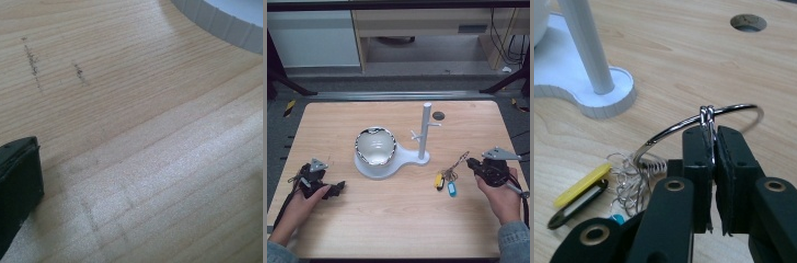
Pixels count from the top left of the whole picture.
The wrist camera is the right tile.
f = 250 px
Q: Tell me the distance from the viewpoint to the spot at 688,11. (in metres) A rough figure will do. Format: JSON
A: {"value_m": 0.35}
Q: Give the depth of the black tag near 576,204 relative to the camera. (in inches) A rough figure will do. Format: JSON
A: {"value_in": 7}
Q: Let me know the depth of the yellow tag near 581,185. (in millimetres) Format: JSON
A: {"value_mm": 189}
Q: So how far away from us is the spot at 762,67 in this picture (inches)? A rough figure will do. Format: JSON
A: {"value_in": 10}
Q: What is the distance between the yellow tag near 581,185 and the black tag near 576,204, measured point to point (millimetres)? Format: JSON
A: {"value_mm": 15}
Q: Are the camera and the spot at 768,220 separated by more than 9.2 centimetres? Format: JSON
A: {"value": false}
